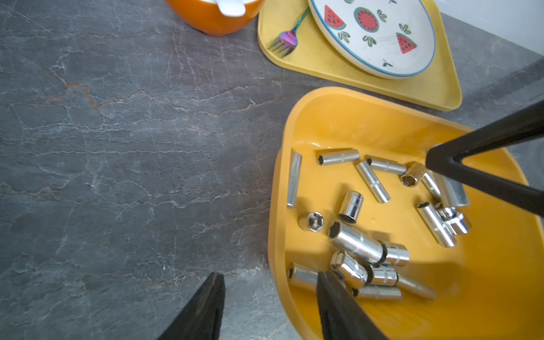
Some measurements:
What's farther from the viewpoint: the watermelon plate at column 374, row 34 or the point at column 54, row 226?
the watermelon plate at column 374, row 34
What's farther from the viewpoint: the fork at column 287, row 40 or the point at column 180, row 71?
the fork at column 287, row 40
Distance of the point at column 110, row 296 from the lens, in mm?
131 millimetres
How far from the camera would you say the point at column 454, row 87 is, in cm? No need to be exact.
29 centimetres
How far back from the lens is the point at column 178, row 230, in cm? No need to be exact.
15 centimetres
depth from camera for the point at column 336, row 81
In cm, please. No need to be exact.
23 centimetres
